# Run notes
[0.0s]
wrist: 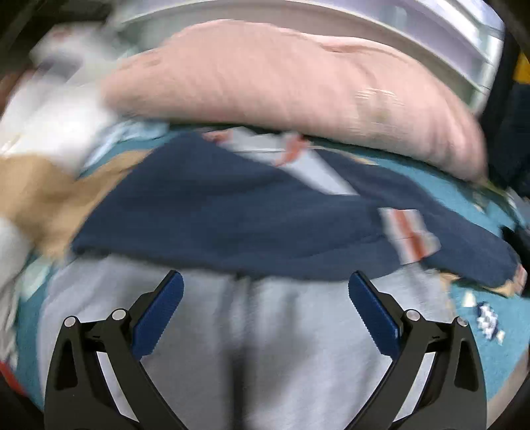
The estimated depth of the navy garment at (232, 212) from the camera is eight inches.
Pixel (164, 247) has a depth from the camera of seven inches.
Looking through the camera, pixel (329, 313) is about six inches away.
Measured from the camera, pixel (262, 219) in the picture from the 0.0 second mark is eight inches away.
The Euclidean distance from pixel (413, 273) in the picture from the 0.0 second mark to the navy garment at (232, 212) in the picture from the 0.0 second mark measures nine inches.
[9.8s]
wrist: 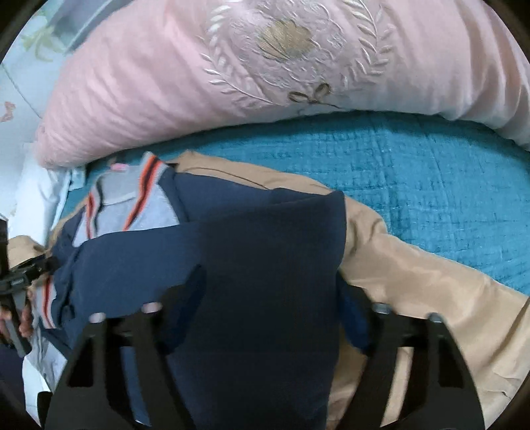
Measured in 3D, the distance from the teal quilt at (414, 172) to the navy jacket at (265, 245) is five inches.
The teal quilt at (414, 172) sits five inches from the camera.
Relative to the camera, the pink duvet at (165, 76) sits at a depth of five inches.
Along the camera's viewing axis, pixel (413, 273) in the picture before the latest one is seven inches out.
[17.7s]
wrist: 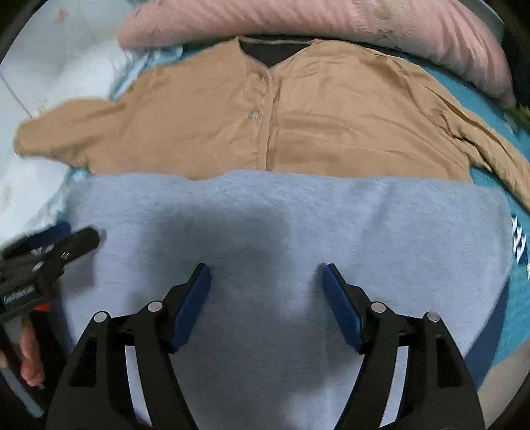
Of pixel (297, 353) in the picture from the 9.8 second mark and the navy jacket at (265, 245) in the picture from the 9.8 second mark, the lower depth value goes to pixel (297, 353) in the picture from the 9.8 second mark.
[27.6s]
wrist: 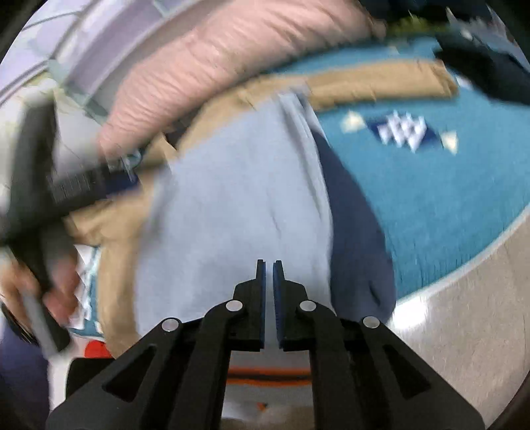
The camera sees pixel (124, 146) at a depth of twenty inches.
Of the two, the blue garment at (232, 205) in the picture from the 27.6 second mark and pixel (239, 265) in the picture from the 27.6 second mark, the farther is the blue garment at (232, 205) in the picture from the 27.6 second mark.
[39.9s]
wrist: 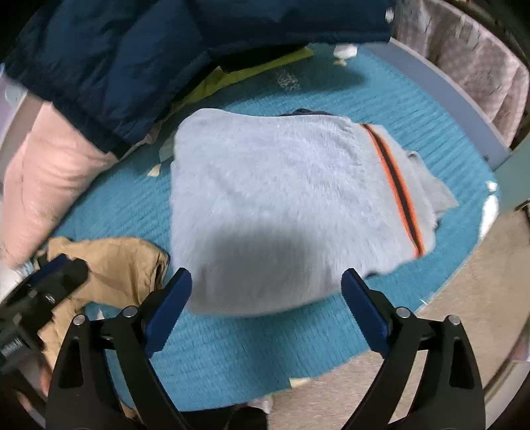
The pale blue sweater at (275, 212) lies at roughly seven inches from the camera.
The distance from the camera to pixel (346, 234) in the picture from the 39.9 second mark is seven inches.
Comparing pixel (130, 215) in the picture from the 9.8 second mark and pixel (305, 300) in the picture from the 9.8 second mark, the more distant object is pixel (130, 215) in the picture from the 9.8 second mark.
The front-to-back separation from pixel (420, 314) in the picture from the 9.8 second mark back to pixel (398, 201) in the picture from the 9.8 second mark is two inches.
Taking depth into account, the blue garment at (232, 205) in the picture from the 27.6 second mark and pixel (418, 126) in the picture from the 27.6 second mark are eleven inches apart.
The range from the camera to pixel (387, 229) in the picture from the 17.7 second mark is four inches.
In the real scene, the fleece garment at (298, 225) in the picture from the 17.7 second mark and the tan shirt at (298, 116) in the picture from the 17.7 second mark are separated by five inches, point to point.
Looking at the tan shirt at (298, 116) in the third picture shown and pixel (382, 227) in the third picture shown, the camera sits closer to pixel (382, 227) in the third picture shown.
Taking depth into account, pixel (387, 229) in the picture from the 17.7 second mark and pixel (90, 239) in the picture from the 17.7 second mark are eight inches apart.
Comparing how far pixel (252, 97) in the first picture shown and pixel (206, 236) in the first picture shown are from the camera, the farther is pixel (252, 97) in the first picture shown.
